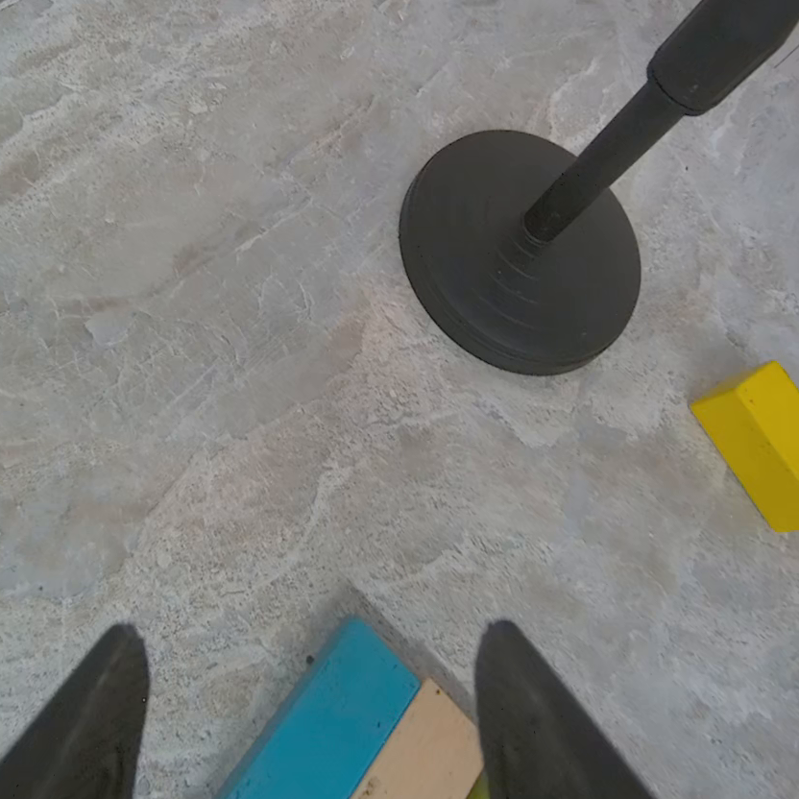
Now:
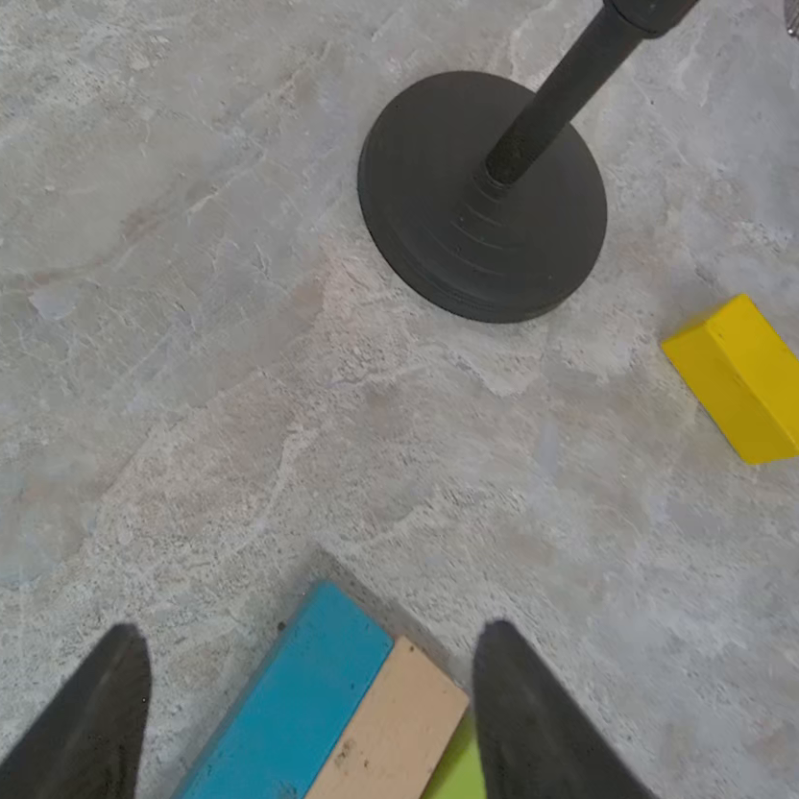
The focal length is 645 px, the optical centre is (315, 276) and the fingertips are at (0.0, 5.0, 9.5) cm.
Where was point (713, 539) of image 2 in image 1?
[740, 605]
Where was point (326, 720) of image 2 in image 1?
[351, 756]
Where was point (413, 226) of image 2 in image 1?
[451, 276]
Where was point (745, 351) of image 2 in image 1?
[775, 417]
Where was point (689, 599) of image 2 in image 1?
[713, 664]
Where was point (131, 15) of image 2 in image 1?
[191, 62]
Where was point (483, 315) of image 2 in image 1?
[516, 366]
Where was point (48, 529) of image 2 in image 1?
[92, 547]
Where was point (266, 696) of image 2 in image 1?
[293, 728]
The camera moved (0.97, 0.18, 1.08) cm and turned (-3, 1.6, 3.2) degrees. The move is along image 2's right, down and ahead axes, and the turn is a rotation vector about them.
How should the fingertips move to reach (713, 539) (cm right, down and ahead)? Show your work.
Match in image 1: (740, 605)
Lens distortion: small
Corrected for the turn = (740, 605) rotated by (3, -1.6, -3.2) degrees = (721, 536)
Parallax in x = 721 - 713 = 8 px, too small to triangulate
Depth by eye ≈ 25.2 cm
Right of the camera ≈ 15.6 cm
Down from the camera ≈ 9.6 cm
From the fingertips = (right, down, depth) - fingertips = (15.6, 9.6, 25.2) - (0.0, 5.0, 9.5) = (15.6, 4.6, 15.7) cm
Between the fingers? no
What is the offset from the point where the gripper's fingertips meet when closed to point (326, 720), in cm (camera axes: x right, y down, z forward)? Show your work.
Match in image 1: (351, 756)
Lens distortion: small
Corrected for the turn = (351, 756) rotated by (3, -1.6, -3.2) degrees = (357, 703)
Parallax in x = 357 - 326 = 31 px
Pixels from centre = 357 - 315 = 42 px
Depth = (focal length · move right - pixels from centre · move ahead) / parallax = (645 · 0.97 - 42 · 1.08) / 31 = (625.65 - 45.36) / 31 = 580.29 / 31 = 18.7 cm
Right of the camera ≈ 0.3 cm
Down from the camera ≈ 12.0 cm
From the fingertips = (right, down, depth) - fingertips = (0.3, 12.0, 18.7) - (0.0, 5.0, 9.5) = (0.3, 7.0, 9.2) cm
Between the fingers? no
